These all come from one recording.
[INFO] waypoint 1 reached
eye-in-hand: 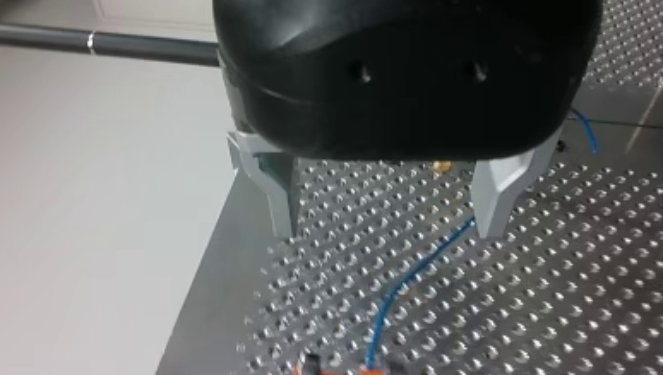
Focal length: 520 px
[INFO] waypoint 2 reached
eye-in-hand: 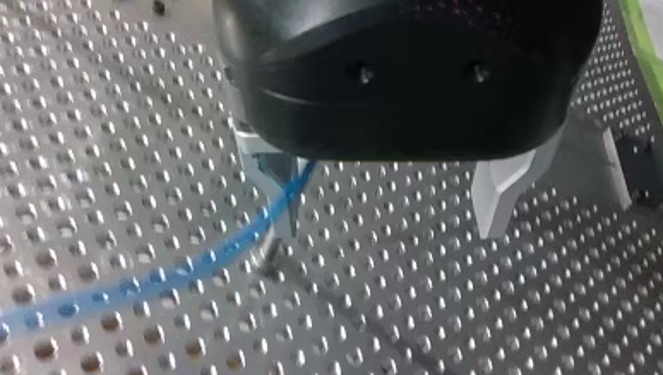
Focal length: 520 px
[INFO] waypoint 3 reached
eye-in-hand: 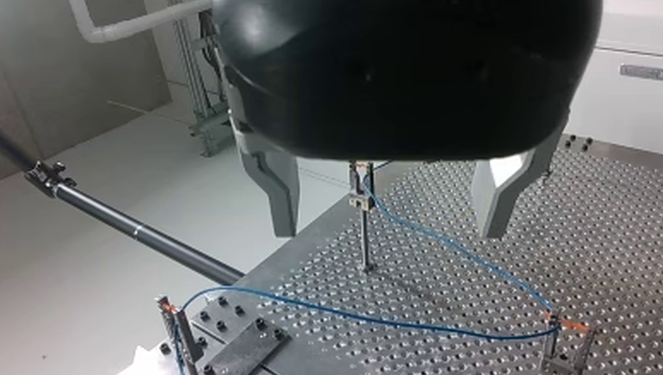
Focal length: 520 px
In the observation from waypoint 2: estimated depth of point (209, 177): 12 in.
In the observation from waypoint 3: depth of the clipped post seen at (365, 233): 27 in.
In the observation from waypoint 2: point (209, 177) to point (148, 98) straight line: 3 in.
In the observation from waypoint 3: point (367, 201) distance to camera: 25 in.
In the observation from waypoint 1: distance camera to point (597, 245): 16 in.
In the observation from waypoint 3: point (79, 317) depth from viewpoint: 65 in.
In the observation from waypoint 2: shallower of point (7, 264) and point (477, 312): Point (7, 264).
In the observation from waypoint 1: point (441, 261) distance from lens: 16 in.
